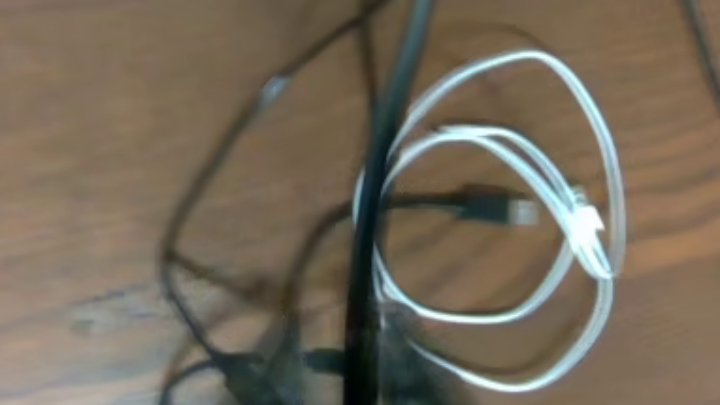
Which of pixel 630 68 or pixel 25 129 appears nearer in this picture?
pixel 25 129

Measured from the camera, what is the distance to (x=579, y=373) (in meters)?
0.328

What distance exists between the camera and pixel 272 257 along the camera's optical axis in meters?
0.300

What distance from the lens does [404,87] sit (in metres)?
0.316

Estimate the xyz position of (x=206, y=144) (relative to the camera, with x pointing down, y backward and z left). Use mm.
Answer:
(-29, -296, 76)

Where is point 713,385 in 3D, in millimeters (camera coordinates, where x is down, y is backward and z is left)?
(97, -344, -189)

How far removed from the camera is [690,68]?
0.352 meters

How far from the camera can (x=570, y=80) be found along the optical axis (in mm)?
335

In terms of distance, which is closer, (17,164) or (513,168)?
(17,164)

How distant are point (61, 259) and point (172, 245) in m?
0.051

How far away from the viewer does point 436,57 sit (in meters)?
0.321

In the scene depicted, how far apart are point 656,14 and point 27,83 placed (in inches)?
13.36

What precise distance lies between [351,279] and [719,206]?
8.37 inches

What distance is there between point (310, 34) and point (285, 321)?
0.144 meters

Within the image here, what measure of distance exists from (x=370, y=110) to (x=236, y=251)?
98mm

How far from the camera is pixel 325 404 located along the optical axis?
30.1 cm

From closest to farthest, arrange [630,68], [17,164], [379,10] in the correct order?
1. [17,164]
2. [379,10]
3. [630,68]

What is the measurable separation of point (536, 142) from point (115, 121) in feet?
0.708

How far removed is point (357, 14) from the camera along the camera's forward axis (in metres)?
0.314

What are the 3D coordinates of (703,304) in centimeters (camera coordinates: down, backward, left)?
(5.5, -34.5, -18.6)

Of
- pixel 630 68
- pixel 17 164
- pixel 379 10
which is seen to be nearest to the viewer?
pixel 17 164

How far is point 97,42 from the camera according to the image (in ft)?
0.943

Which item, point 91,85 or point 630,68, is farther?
point 630,68
